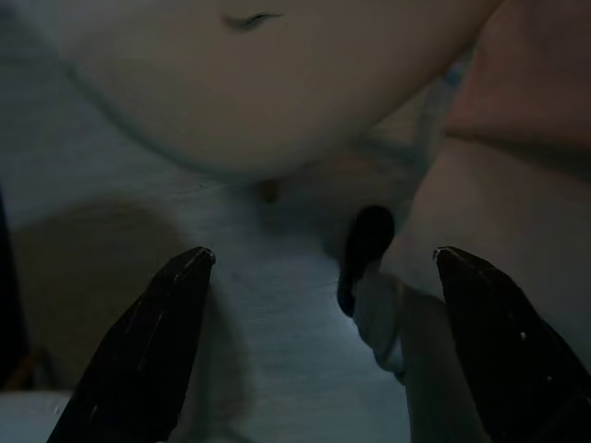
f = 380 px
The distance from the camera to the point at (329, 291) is 0.64 metres.
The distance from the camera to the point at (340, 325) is 0.64 metres.
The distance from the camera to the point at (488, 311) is 0.08 metres.
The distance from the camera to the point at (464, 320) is 0.09 metres.
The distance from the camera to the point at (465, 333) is 0.09 metres.
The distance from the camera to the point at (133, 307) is 0.08 metres.
